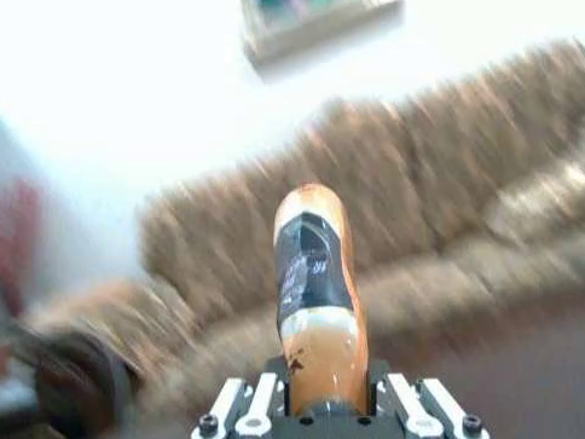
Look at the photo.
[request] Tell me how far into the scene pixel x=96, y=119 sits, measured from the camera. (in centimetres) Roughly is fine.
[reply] 221 cm
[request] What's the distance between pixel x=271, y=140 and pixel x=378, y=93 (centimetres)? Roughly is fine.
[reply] 58 cm
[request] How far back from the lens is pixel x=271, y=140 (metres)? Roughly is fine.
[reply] 2.09 m
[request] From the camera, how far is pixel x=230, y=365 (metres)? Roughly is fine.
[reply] 1.18 m
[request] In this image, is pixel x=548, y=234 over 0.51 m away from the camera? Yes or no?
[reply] yes
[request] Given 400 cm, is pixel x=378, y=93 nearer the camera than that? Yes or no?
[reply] yes
